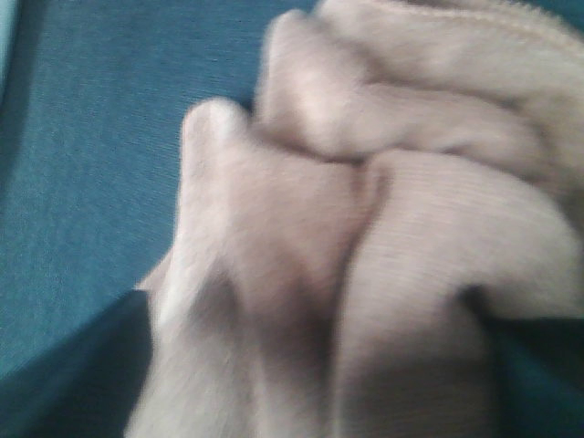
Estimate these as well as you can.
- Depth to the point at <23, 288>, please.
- Around 199 mm
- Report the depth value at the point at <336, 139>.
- Around 114 mm
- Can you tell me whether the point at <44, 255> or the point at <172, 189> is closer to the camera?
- The point at <172, 189>
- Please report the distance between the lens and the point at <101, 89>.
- Around 175 mm
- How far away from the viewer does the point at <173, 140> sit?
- Around 153 mm
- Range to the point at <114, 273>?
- Around 167 mm
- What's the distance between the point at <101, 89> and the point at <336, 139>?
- Around 107 mm
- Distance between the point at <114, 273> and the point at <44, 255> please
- Around 46 mm
